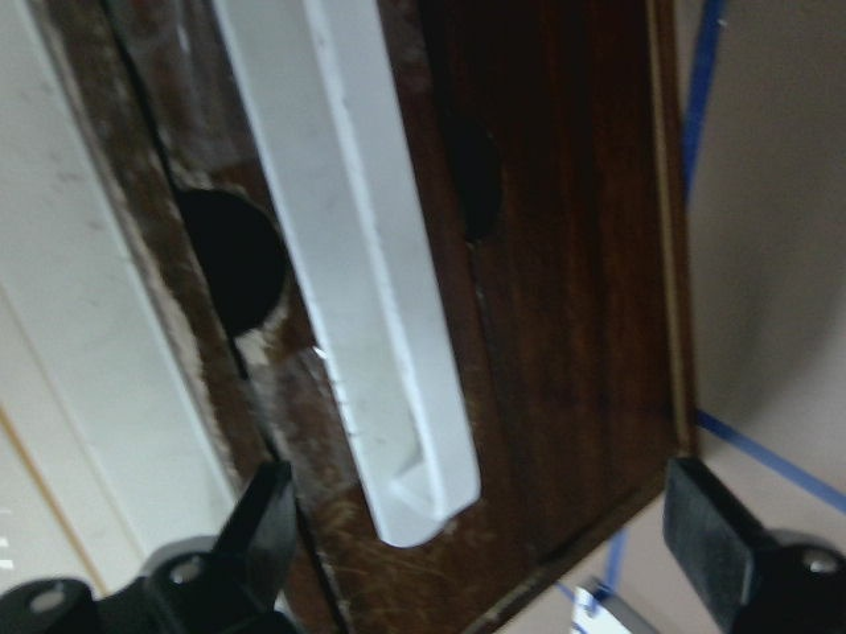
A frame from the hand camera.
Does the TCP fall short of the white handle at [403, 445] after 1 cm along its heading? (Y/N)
Y

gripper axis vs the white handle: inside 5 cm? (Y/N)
Y

